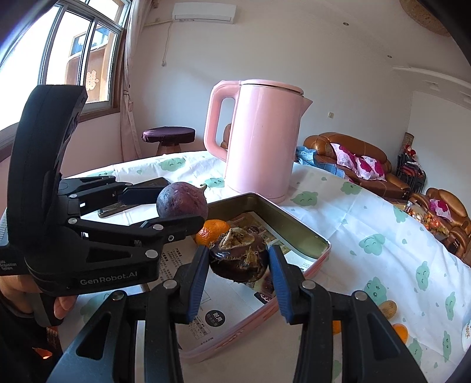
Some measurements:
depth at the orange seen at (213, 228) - 209 mm
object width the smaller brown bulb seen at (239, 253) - 38 mm
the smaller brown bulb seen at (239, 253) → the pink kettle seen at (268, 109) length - 247 mm
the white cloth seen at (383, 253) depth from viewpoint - 239 mm
